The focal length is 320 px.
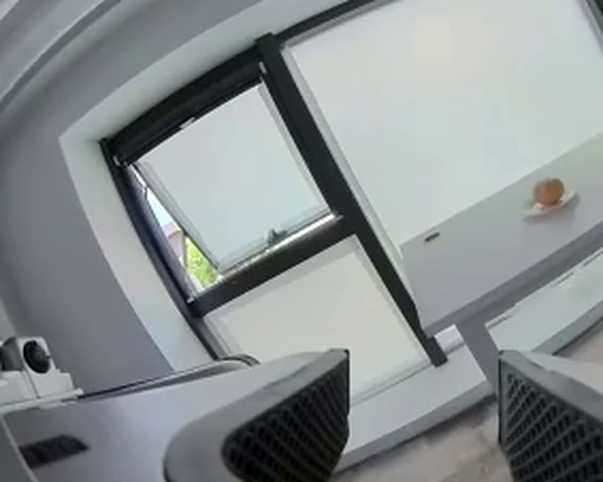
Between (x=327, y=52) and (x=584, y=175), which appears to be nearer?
(x=584, y=175)

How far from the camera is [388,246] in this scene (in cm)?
139.7

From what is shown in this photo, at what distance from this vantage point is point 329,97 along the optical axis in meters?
1.336

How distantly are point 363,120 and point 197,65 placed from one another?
74.4 centimetres

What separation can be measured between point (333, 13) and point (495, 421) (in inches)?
70.63

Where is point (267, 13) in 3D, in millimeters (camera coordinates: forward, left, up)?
(1081, 182, 835)

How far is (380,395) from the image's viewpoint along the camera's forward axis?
4.924 feet

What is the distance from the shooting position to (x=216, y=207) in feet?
5.554

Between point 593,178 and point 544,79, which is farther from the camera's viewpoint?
point 544,79

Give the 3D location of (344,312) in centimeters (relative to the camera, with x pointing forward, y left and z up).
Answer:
(152.2, -18.8, -33.6)

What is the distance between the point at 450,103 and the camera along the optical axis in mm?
1233

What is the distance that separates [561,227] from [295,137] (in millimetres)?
1071

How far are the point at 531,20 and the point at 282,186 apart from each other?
4.963 feet

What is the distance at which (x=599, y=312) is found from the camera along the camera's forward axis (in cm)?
97.6

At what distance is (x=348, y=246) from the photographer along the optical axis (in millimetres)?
1445

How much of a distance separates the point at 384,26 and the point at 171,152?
117.5 cm

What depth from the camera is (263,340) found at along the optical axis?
5.346 ft

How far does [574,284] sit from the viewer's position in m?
1.153

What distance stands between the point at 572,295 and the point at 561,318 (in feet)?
0.493

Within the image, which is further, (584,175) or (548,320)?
(548,320)

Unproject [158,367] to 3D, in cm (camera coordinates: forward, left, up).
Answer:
(133.3, 58.9, -50.7)
